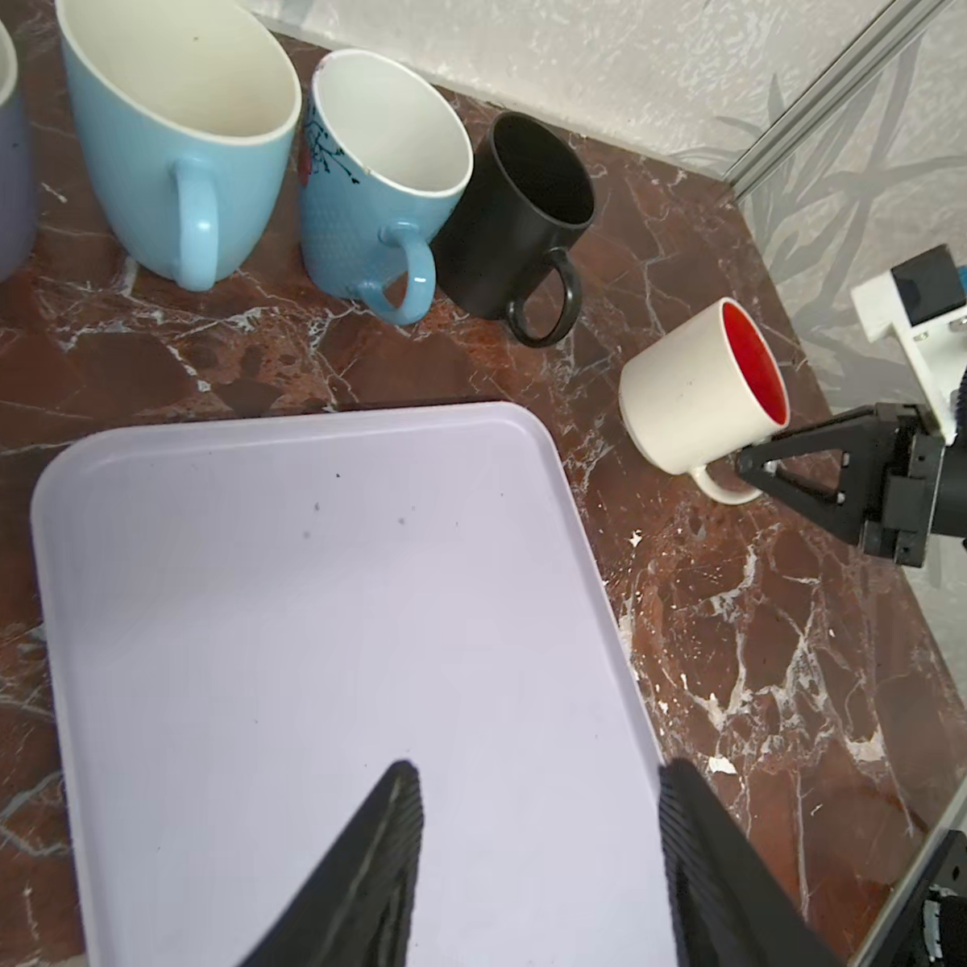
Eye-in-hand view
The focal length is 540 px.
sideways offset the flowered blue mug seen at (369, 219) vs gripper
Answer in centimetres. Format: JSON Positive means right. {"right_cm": -8.1}
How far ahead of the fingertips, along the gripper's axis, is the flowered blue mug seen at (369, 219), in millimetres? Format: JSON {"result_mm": 234}
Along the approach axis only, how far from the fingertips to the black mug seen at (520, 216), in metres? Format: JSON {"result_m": 0.296}
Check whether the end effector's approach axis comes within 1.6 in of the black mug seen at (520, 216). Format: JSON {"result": false}
